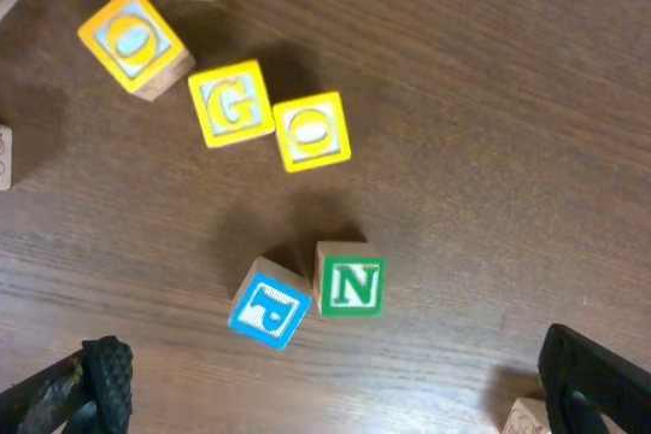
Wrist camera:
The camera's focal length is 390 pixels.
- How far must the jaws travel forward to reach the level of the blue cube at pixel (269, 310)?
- 76 mm in the pointing direction.
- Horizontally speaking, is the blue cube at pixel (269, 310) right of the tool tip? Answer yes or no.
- no
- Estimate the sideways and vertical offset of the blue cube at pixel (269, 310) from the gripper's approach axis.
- It's 25 mm left and 49 mm down.
